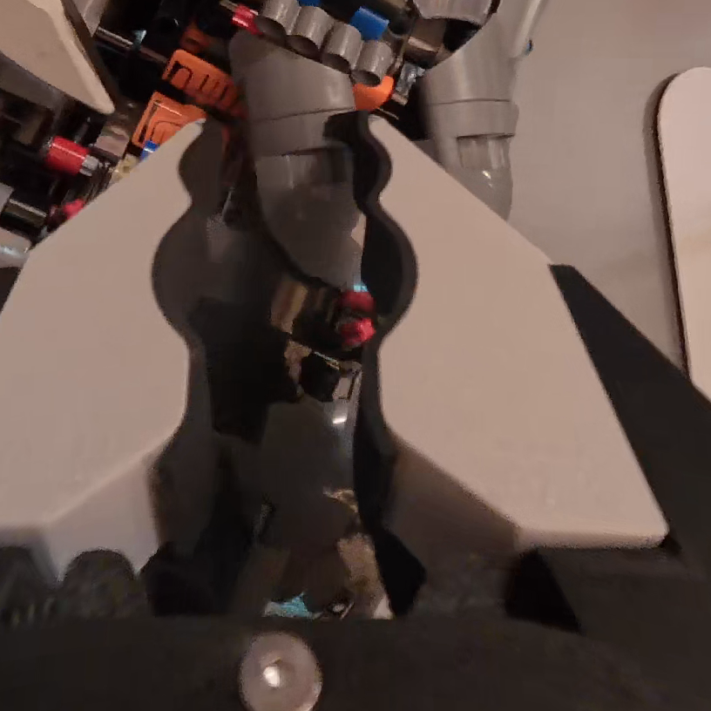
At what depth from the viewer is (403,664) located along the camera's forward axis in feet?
0.188

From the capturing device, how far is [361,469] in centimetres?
8.9

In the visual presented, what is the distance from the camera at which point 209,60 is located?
0.497 ft

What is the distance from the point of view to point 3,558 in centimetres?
6.3

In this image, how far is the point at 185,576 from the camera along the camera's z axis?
0.498 feet

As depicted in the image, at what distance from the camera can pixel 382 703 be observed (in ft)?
0.182

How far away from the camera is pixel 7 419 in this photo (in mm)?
72
